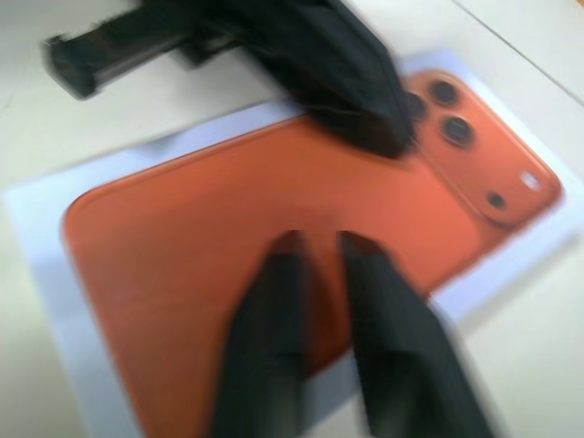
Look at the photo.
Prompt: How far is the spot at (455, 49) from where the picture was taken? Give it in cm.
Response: It's roughly 21.0 cm from the lens.

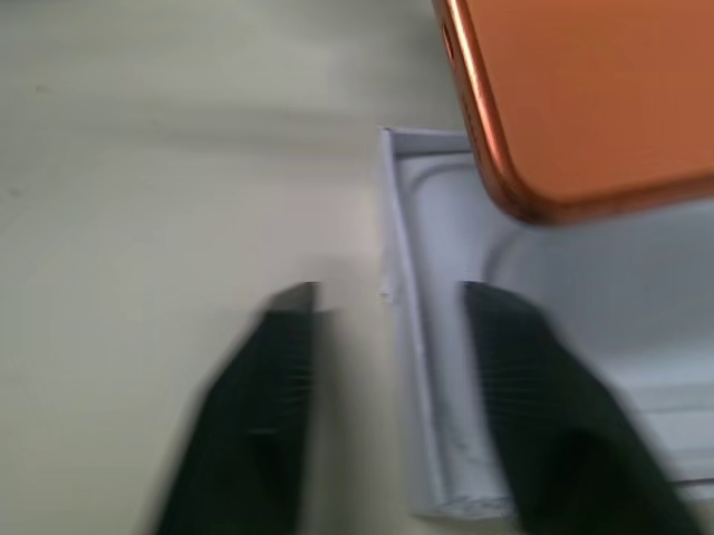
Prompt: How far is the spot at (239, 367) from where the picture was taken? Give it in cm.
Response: It's roughly 7.1 cm from the lens.

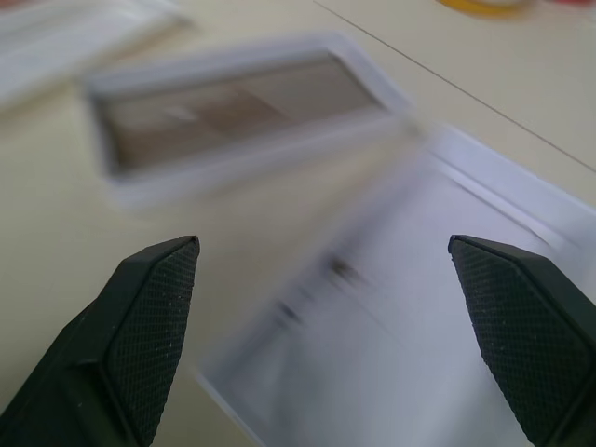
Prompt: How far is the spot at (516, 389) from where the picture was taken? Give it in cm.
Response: It's roughly 7.3 cm from the lens.

